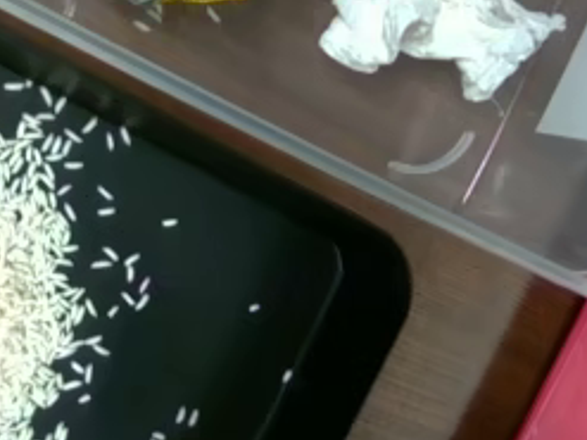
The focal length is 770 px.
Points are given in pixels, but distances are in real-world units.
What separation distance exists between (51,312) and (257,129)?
0.102 meters

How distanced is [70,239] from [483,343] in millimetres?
174

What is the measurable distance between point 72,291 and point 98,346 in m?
0.022

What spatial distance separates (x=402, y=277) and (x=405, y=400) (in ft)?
0.264

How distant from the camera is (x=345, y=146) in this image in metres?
0.295

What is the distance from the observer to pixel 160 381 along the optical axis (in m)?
0.285

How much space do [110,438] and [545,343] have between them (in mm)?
185

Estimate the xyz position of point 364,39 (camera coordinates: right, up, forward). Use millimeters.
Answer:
(25, 64, 268)

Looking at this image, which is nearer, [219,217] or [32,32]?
[32,32]

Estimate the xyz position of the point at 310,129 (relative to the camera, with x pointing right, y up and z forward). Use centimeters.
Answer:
(0.6, 3.4, 28.9)

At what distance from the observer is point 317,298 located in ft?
0.982

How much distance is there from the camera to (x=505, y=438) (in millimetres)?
338

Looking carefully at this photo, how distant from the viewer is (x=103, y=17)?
260 mm

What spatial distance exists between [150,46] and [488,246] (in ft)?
0.436

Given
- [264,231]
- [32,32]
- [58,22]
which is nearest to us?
[58,22]

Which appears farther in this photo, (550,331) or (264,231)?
(550,331)

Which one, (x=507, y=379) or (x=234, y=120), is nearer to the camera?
(x=234, y=120)

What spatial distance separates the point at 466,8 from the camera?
0.898 feet

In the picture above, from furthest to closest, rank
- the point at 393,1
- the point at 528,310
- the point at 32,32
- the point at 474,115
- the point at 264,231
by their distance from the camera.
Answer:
the point at 528,310 > the point at 474,115 > the point at 264,231 > the point at 393,1 > the point at 32,32

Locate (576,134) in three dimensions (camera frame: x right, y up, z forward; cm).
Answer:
(10.0, 3.1, 27.3)

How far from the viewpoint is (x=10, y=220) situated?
260 mm

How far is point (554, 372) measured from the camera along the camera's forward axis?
33.8cm

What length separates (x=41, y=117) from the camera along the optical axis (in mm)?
258
